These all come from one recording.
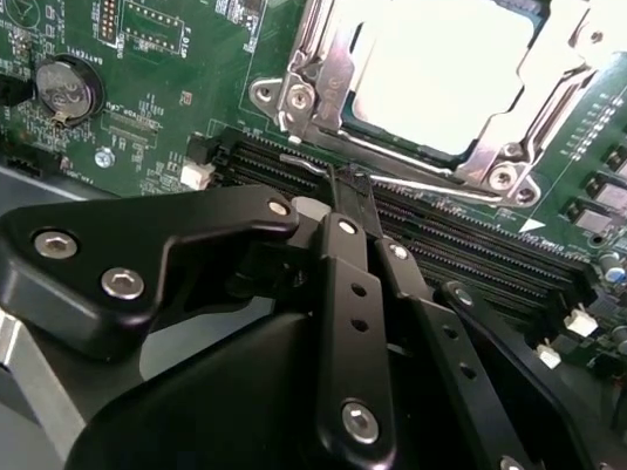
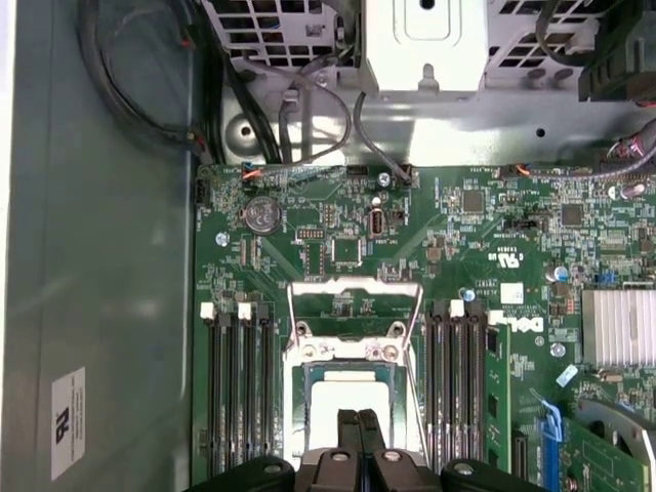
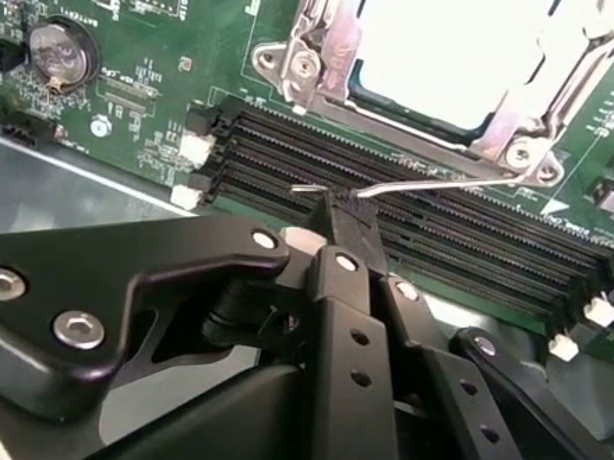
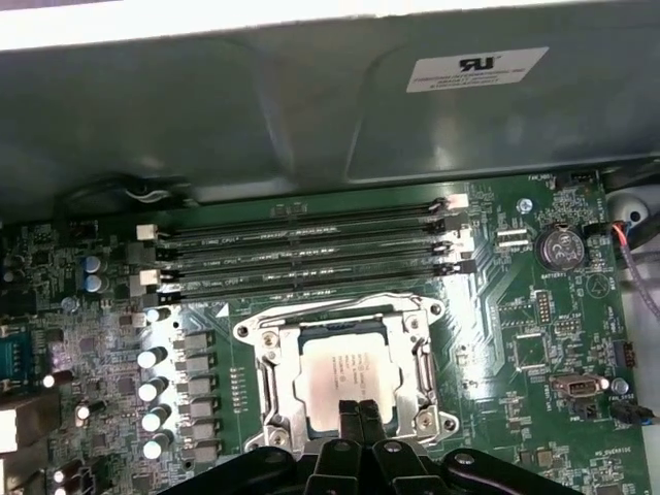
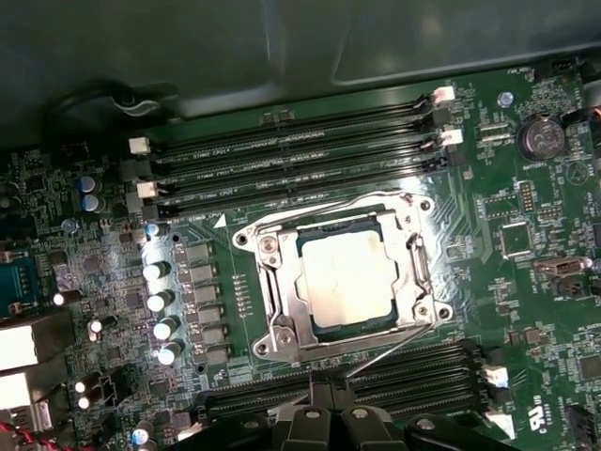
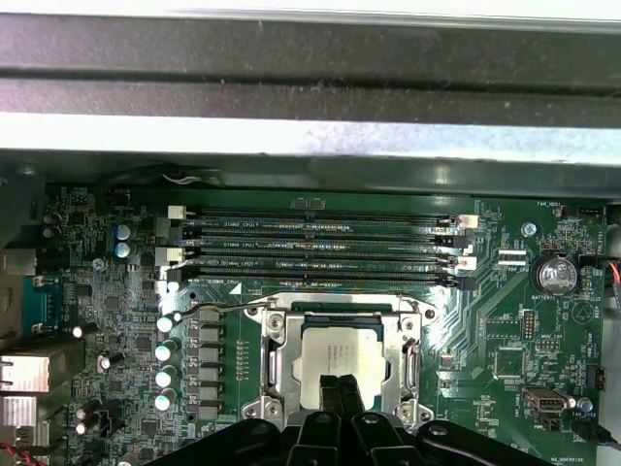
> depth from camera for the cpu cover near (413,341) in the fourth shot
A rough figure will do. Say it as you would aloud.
nineteen centimetres
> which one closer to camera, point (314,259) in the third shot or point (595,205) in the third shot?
point (314,259) in the third shot
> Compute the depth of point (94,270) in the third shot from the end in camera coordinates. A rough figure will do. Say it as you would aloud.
nineteen centimetres
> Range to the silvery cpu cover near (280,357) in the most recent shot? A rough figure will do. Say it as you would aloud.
twenty centimetres
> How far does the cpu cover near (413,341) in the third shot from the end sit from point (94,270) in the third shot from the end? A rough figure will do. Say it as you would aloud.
fifteen centimetres
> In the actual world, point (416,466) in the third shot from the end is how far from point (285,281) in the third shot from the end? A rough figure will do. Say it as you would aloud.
twelve centimetres
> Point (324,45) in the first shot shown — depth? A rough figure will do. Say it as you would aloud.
thirteen centimetres
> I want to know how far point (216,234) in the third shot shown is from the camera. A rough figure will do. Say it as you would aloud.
eleven centimetres
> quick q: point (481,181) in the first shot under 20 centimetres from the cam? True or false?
true
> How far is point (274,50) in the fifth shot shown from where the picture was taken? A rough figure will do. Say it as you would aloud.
fourteen centimetres
